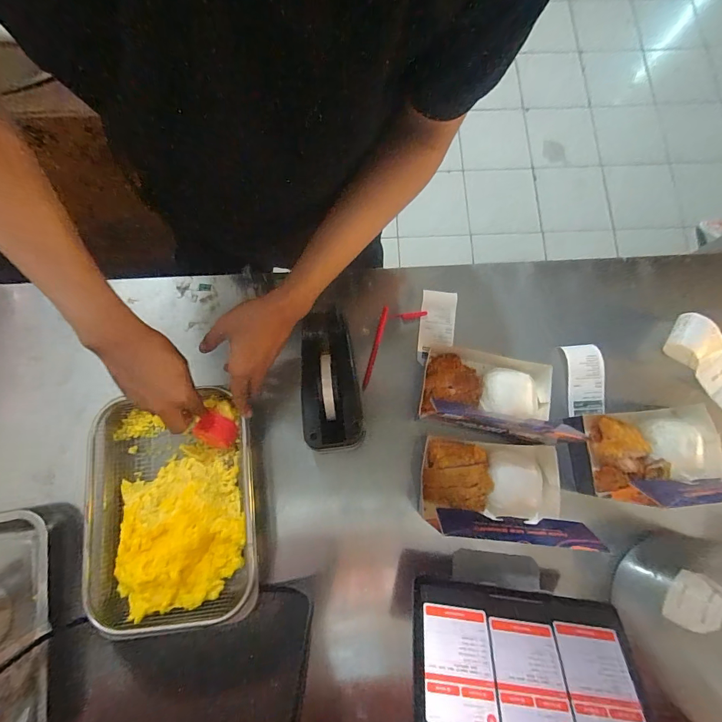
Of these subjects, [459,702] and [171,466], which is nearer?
[459,702]

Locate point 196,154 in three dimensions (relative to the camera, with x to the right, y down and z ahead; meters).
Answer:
(-0.224, -0.281, 0.515)

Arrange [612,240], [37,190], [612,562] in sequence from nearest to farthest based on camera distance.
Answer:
[37,190] < [612,562] < [612,240]

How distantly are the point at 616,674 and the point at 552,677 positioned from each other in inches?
2.84

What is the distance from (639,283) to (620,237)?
1.133 meters

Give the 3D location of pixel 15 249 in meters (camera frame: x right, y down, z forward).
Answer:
(-0.321, -0.103, 0.351)

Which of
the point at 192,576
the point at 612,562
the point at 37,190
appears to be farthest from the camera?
the point at 612,562

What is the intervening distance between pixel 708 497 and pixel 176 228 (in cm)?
75.0

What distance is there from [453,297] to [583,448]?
28.9cm

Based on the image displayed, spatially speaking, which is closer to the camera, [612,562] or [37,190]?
[37,190]

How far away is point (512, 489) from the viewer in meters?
0.515

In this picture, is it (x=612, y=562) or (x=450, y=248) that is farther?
(x=450, y=248)

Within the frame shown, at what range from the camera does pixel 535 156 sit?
1.607 m

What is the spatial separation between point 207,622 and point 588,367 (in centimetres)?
62.7

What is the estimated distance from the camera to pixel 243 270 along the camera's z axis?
0.612m

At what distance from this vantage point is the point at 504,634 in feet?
1.426

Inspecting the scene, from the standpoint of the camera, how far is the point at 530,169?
1569 mm

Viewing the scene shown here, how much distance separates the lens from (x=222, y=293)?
0.612 m

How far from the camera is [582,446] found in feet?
1.759

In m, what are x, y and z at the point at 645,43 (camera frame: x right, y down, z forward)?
(1.233, -1.373, 1.641)

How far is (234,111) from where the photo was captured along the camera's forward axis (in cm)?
48.1

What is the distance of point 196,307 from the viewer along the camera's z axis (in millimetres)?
604

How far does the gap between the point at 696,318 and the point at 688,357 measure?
0.194ft
